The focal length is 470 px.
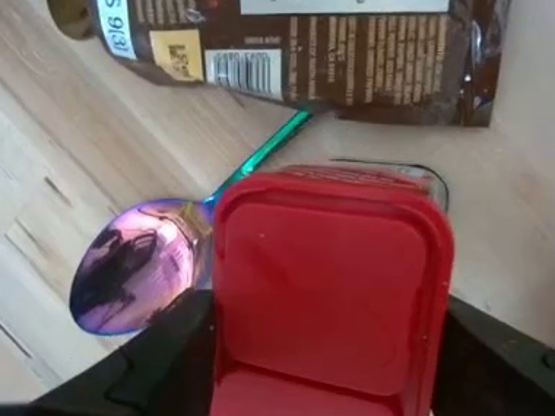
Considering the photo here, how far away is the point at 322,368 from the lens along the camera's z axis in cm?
9.1

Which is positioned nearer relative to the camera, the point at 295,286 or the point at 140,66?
the point at 295,286

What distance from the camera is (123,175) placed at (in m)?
0.191

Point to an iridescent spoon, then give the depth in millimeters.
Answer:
(138, 259), 173 millimeters

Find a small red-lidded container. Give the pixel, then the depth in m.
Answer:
(329, 311), 0.089 m

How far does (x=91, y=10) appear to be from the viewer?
14.6 cm

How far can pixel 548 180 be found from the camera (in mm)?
149

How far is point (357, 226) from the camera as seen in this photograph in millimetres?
85

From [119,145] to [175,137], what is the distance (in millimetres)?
26

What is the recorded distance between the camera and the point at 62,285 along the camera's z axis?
20.9 cm

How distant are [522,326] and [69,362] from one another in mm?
191

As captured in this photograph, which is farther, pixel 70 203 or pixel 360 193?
pixel 70 203

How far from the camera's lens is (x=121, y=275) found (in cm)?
17.3

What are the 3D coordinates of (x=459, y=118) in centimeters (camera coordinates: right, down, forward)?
(5.7, -2.8, 15.0)

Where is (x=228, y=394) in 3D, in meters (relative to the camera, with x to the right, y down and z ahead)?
(-0.010, 0.040, 0.098)

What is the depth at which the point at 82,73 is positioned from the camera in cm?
18.9

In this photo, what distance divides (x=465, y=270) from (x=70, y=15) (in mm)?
164

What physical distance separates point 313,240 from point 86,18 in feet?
0.436

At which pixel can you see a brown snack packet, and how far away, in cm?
[305, 27], 14.5 cm

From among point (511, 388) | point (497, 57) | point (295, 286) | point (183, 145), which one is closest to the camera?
point (511, 388)
